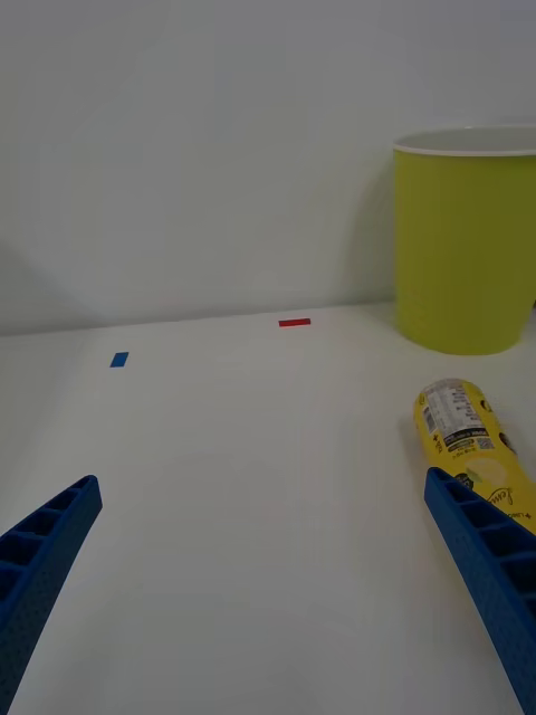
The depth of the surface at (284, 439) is 42.7 centimetres.
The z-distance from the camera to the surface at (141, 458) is 41.8 centimetres.
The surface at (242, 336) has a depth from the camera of 61.0 centimetres.
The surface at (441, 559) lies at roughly 31.0 centimetres from the camera.
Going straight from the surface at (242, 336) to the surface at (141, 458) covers 24.5 centimetres.
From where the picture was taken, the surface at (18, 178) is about 55.2 centimetres away.
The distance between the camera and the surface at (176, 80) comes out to 50.3 centimetres.
